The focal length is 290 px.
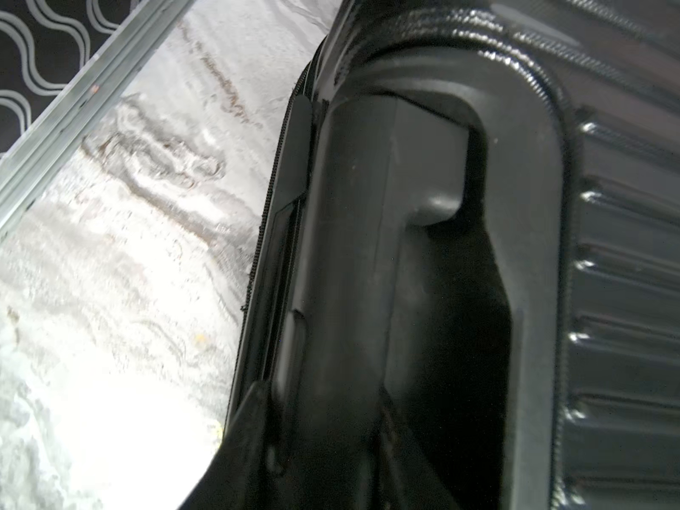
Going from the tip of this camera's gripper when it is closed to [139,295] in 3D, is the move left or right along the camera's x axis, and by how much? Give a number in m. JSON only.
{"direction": "left", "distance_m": 0.159}

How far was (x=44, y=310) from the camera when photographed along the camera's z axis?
20.4cm

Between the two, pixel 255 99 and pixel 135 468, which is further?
pixel 255 99

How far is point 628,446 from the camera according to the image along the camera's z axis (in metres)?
0.107

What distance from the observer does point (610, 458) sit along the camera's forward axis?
0.339 feet

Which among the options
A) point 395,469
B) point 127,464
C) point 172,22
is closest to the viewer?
point 395,469

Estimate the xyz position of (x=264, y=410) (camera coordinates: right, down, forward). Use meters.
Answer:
(-0.021, 0.039, 0.077)

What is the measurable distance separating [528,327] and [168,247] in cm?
25.2

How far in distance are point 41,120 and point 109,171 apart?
95 mm

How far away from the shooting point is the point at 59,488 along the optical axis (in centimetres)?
19.8

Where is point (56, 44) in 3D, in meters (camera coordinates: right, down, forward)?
(-0.250, -0.174, 0.228)

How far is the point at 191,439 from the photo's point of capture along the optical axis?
0.228 m

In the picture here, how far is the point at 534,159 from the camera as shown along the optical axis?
87 mm

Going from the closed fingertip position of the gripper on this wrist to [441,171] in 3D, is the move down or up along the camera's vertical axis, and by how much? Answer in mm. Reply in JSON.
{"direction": "up", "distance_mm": 70}

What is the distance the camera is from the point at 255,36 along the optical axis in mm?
278

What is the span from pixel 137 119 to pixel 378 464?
0.298 meters

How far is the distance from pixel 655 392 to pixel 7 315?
1.214 feet

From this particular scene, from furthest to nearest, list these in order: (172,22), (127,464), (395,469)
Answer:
(172,22), (127,464), (395,469)

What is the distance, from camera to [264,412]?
76mm

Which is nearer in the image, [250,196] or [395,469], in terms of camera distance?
[395,469]

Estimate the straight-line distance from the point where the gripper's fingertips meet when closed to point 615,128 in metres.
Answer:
0.141

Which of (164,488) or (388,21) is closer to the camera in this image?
(388,21)

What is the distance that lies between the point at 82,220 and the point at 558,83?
304mm

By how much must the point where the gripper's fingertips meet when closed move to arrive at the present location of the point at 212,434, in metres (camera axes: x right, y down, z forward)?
(-0.100, 0.091, 0.137)

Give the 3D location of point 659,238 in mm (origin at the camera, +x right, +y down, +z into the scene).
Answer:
(118, -6, 114)

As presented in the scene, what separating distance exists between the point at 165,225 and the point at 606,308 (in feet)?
0.914

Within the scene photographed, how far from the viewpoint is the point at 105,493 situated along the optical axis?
20.7 centimetres
